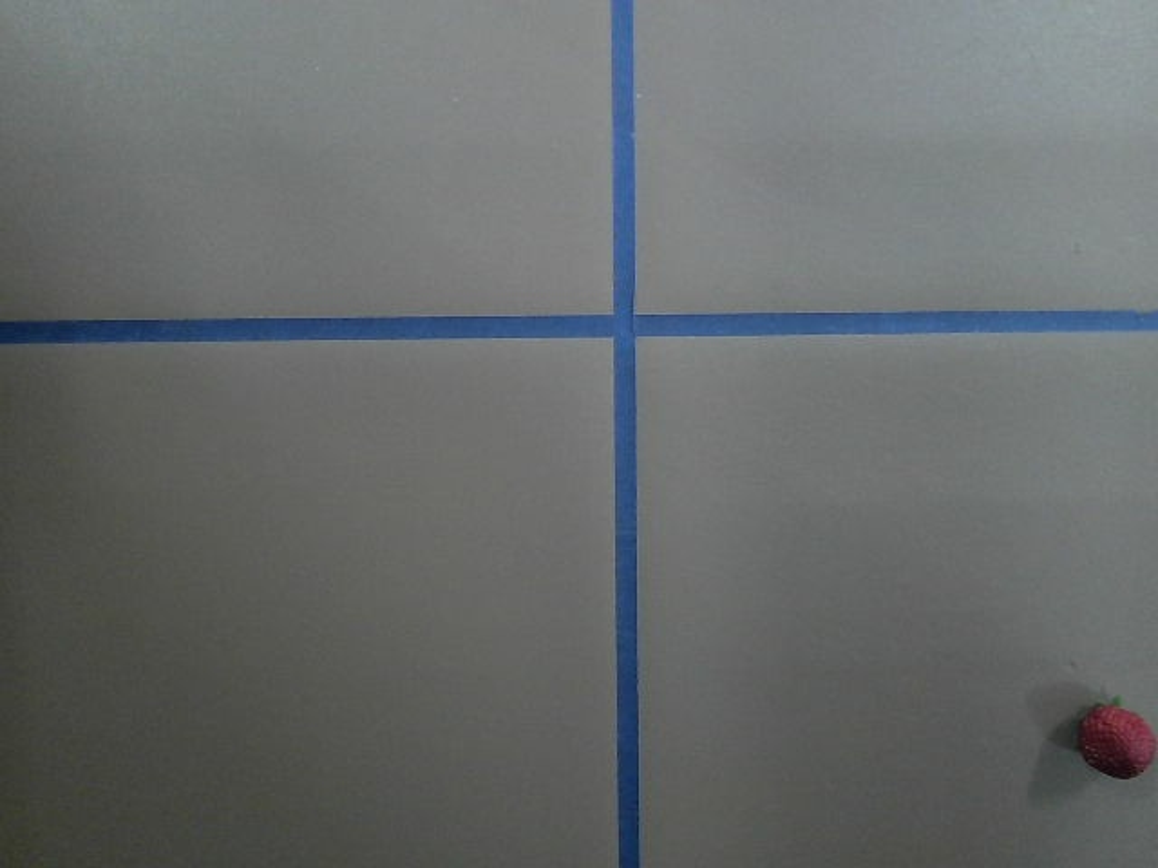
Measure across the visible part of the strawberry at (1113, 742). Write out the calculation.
True size ≈ 3.0 cm
Edges: (1095, 768), (1135, 712)
Size in pixels = √((1135 - 1095)² + (768 - 712)²) = 69 px
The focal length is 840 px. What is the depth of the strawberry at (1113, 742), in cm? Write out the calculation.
Depth = focal length · true size / size in pixels = 840 · 3.0 / 69 = 36.5 cm
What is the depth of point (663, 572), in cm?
37.9
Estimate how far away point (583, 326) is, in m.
0.373
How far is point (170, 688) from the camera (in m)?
0.376
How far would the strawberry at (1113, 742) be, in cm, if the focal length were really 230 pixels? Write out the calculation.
Depth = focal length · true size / size in pixels = 230 · 3.0 / 69 = 10.0 cm
